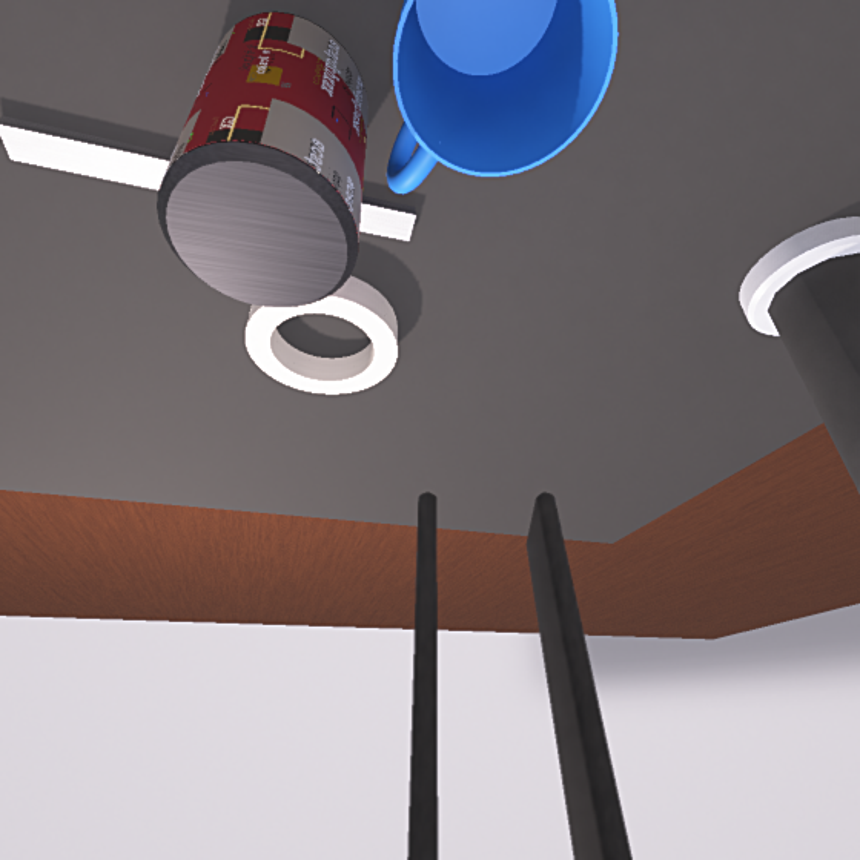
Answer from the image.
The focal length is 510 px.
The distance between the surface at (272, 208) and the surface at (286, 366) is 22 centimetres.
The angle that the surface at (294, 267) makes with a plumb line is 90°.
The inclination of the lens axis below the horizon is 32°.
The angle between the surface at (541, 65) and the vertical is 7°.
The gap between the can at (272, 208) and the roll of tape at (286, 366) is 7 centimetres.
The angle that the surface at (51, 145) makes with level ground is 1°.
